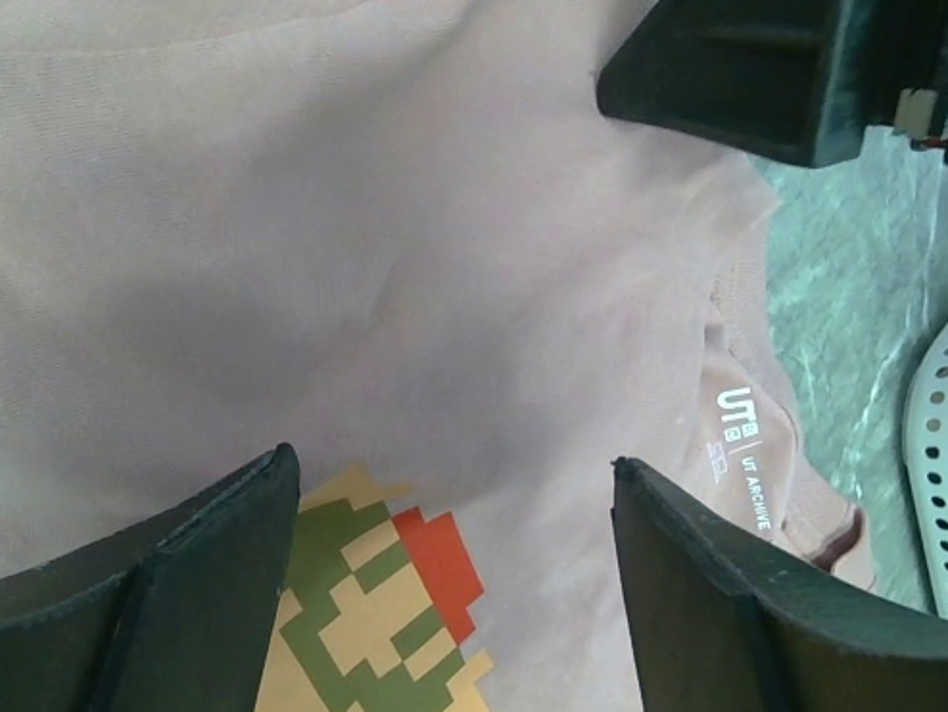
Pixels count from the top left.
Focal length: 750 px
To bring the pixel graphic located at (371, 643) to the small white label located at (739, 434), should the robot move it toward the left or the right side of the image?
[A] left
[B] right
B
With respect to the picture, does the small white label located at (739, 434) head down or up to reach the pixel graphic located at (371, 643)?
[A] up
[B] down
B
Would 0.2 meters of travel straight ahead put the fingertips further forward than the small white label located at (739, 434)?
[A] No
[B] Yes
B
